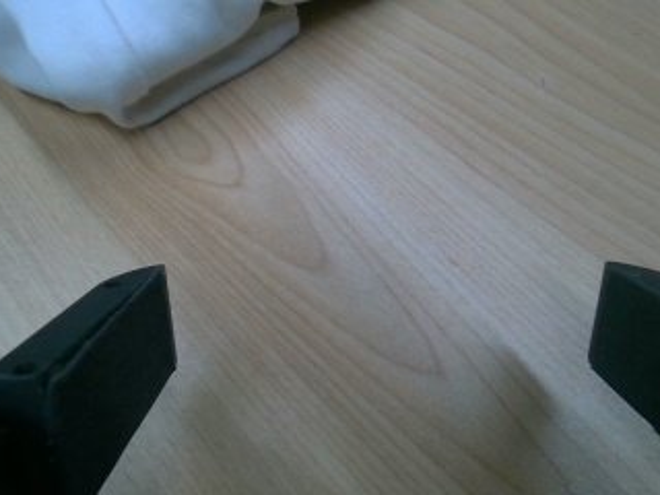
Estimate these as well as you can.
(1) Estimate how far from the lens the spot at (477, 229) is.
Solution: 0.128 metres
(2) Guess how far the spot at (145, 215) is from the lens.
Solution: 0.128 metres
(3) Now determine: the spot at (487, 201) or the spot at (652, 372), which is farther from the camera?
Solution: the spot at (487, 201)
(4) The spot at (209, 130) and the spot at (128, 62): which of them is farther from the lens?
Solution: the spot at (209, 130)
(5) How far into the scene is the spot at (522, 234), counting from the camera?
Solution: 0.127 metres
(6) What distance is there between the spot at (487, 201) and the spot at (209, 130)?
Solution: 0.088 metres
